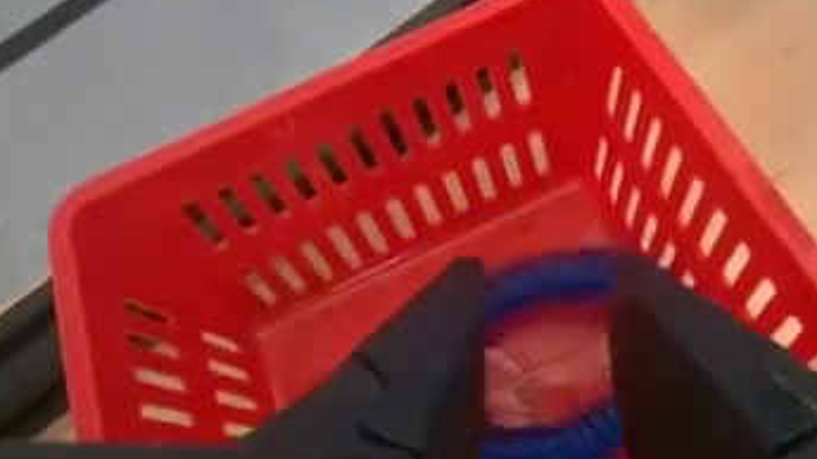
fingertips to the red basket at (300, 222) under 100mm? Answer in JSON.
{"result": true}
